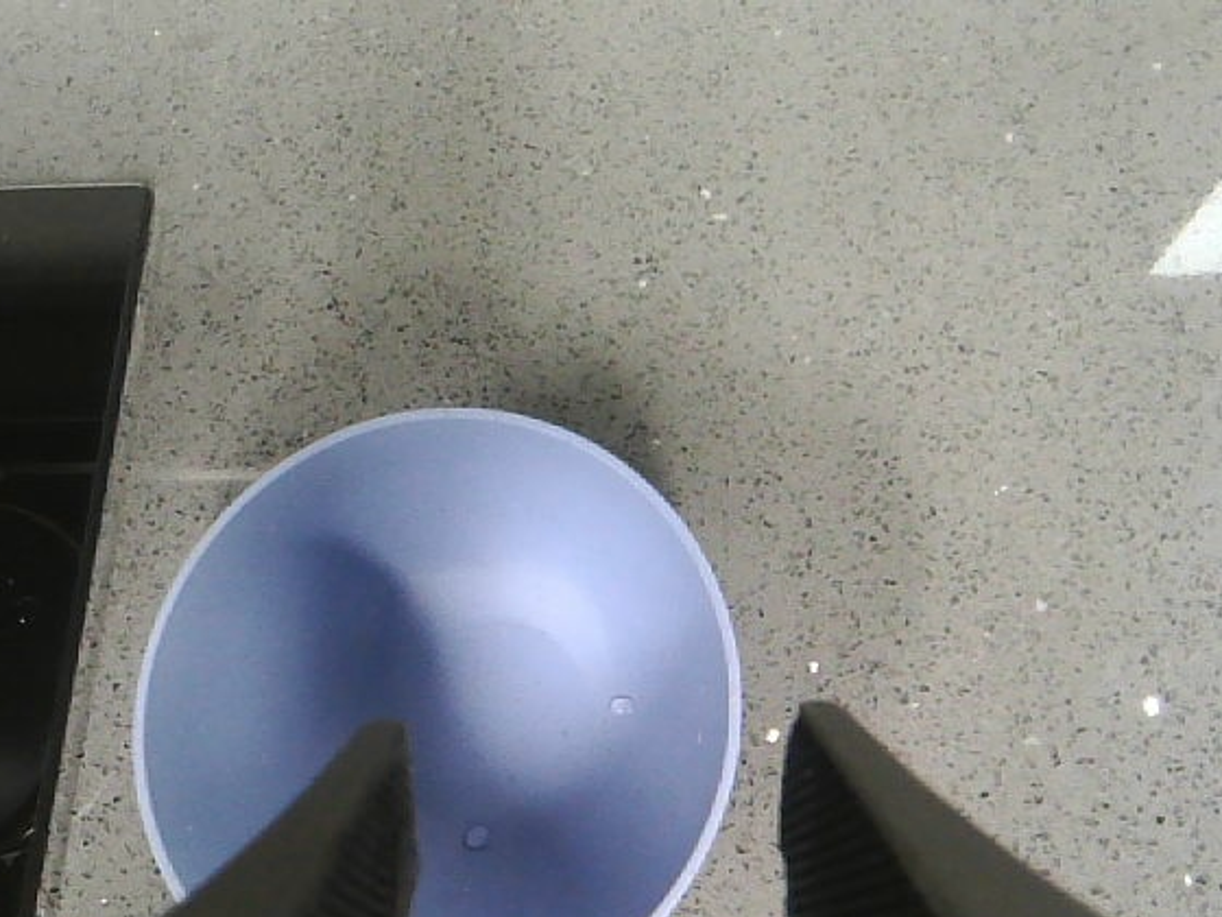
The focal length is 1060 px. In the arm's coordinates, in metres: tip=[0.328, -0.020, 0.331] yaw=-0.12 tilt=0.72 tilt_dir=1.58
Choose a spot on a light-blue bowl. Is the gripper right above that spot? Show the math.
Light-blue bowl: at (465, 577)
Spot straight below the gripper: (677, 846)
Offset right in the picture: about -0.061 m
Offset up in the picture: about 0.080 m
Picture right, in the arm's axes = (cos(yaw), sin(yaw)) = (cos(-0.12), sin(-0.12)) = (0.993, -0.120)
Picture up, in the arm's axes = (-sin(yaw), cos(yaw)) = (0.120, 0.993)
Move = offset right * picture right + offset up * picture up = -0.061 * (0.993, -0.120) + 0.080 * (0.120, 0.993) = (-0.051, 0.087) m
New position = tip + move = (0.328, -0.020) + (-0.051, 0.087) = (0.277, 0.067) m
Length of the move = sqrt((-0.051)^2 + 0.087^2) = 0.101 m
Lined up (within 0.02 m)? 0.101 >= 0.02, so no
